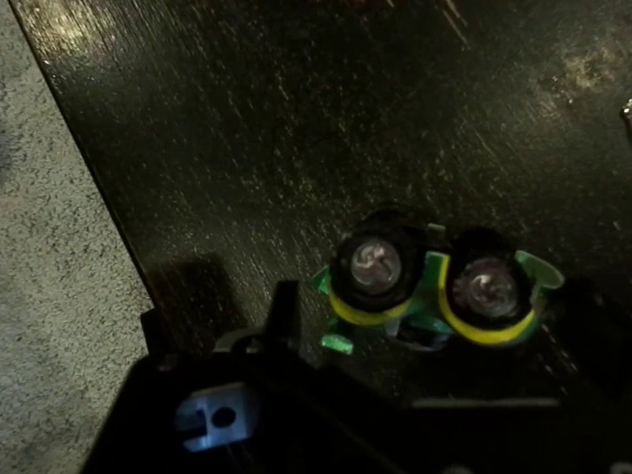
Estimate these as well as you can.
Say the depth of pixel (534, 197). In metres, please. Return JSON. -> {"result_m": 0.206}
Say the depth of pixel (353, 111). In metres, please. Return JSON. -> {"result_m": 0.230}
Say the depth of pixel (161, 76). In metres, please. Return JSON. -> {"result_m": 0.255}
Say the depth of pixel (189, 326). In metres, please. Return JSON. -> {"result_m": 0.233}
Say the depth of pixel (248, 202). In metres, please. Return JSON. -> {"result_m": 0.235}
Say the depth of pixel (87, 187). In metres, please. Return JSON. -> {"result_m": 0.717}
